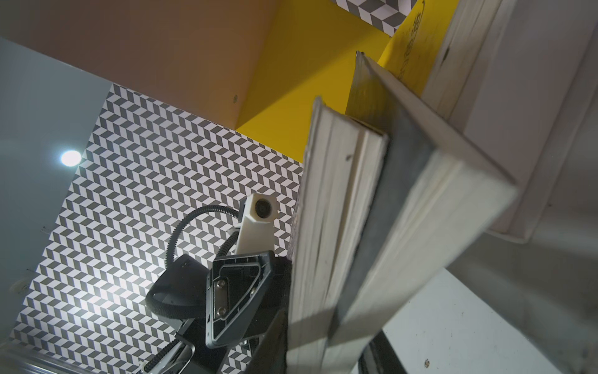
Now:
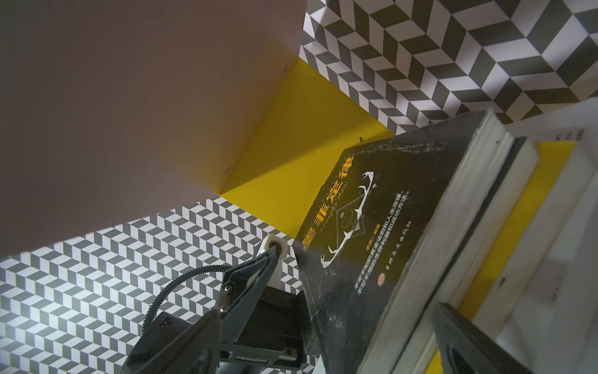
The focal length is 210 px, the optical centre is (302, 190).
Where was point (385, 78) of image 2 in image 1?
out of view
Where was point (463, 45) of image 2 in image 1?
out of view
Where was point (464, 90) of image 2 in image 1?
out of view
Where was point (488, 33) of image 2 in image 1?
out of view
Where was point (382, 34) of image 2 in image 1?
out of view
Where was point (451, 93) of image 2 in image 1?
out of view
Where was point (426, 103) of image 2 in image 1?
out of view
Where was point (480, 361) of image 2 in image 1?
on the gripper
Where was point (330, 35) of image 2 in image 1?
out of view
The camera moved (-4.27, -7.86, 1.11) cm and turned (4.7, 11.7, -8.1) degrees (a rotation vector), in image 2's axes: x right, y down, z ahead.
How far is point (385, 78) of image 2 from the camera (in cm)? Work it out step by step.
Same point in image 1: out of view, so can't triangulate
Depth by eye ≈ 33.8 cm
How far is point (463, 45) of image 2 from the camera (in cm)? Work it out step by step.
Same point in image 1: out of view, so can't triangulate
Depth by eye ≈ 23.5 cm
